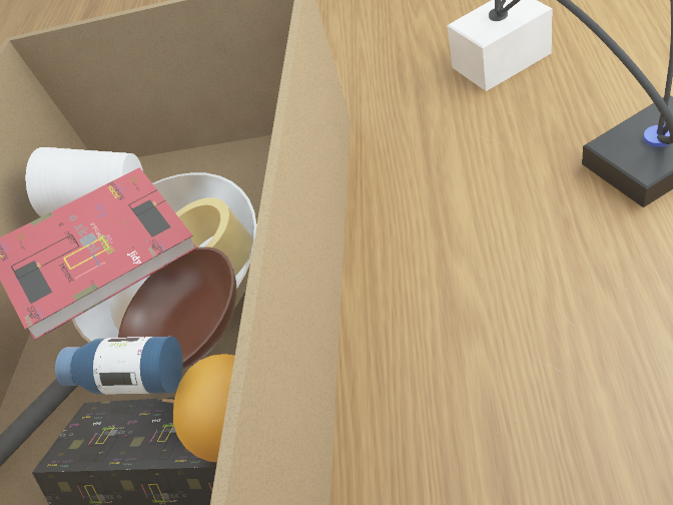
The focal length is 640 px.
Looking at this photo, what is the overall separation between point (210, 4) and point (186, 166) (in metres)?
0.239

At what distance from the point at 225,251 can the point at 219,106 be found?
0.282 m

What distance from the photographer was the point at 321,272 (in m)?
0.622

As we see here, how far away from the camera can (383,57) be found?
947 mm

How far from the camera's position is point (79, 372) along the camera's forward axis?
0.472m

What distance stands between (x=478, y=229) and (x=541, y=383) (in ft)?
0.630

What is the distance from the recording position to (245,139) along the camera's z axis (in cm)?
90.1

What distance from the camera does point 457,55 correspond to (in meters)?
0.858

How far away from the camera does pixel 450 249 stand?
0.697 metres

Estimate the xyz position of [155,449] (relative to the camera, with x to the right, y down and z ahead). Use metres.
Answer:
(-0.153, 0.166, 0.533)

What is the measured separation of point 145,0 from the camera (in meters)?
1.265

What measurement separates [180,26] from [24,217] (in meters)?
0.306

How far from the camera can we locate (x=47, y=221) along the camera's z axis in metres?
0.629

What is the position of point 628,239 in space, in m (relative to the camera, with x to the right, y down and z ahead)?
(0.294, -0.013, 0.651)

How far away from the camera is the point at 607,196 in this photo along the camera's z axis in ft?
2.266

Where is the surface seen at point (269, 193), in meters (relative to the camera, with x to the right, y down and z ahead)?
(-0.052, -0.046, 0.496)

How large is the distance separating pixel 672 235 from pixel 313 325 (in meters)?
0.370

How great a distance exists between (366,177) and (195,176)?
210mm
